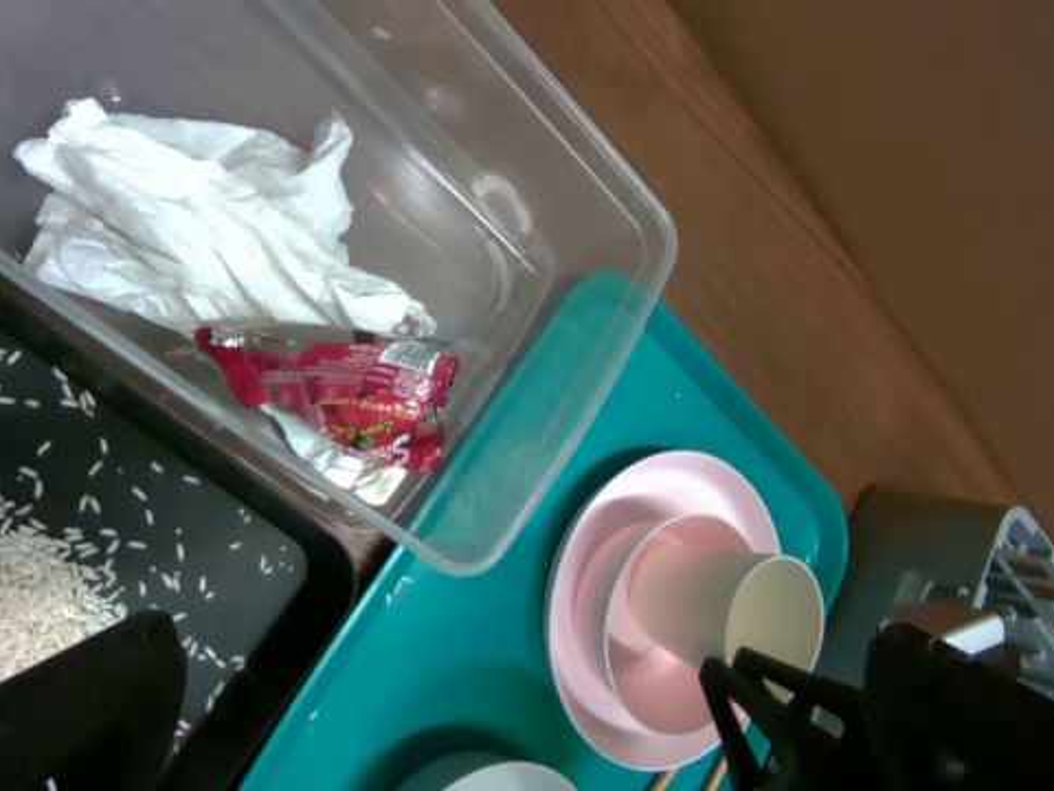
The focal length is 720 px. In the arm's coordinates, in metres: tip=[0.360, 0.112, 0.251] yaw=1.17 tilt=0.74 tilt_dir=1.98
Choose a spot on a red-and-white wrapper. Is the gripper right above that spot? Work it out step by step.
Red-and-white wrapper: pixel (341, 394)
Going straight down, the gripper lands at: (215, 498)
Offset right in the picture ≈ 0.042 m
Offset up in the picture ≈ 0.045 m
Picture right, in the arm's axes = (cos(yaw), sin(yaw)) = (cos(1.17), sin(1.17)) = (0.390, 0.921)
Picture up, in the arm's axes = (-sin(yaw), cos(yaw)) = (-0.921, 0.390)
Move = offset right × picture right + offset up × picture up = 0.042 × (0.390, 0.921) + 0.045 × (-0.921, 0.390) = (-0.025, 0.056) m
New position = tip + move = (0.360, 0.112) + (-0.025, 0.056) = (0.335, 0.168) m
Distance to move = √((-0.025)² + 0.056²) = 0.061 m
Lined up (within 0.02 m)? 0.061 ≥ 0.02, so no
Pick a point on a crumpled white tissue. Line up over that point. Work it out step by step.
Crumpled white tissue: pixel (196, 209)
Going straight down, the gripper lands at: (215, 498)
Offset right in the picture ≈ -0.017 m
Offset up in the picture ≈ 0.114 m
Picture right, in the arm's axes = (cos(yaw), sin(yaw)) = (cos(1.17), sin(1.17)) = (0.390, 0.921)
Picture up, in the arm's axes = (-sin(yaw), cos(yaw)) = (-0.921, 0.390)
Move = offset right × picture right + offset up × picture up = -0.017 × (0.390, 0.921) + 0.114 × (-0.921, 0.390) = (-0.112, 0.029) m
New position = tip + move = (0.360, 0.112) + (-0.112, 0.029) = (0.248, 0.141) m
Distance to move = √((-0.112)² + 0.029²) = 0.116 m
Lined up before moving (within 0.02 m)? 0.116 ≥ 0.02, so no
